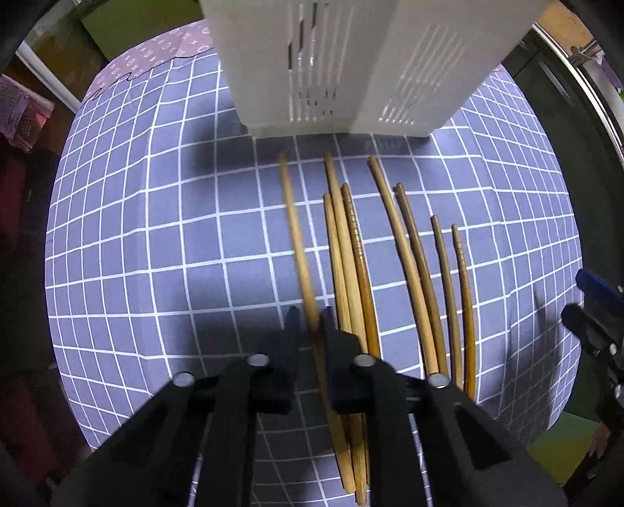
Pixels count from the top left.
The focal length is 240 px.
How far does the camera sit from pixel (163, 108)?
around 142 millimeters
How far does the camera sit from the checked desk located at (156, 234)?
around 130 millimeters
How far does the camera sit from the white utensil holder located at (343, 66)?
around 82 millimeters
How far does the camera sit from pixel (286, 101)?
around 105 millimeters
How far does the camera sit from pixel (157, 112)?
around 141 millimeters
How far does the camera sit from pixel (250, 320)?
around 128 millimeters
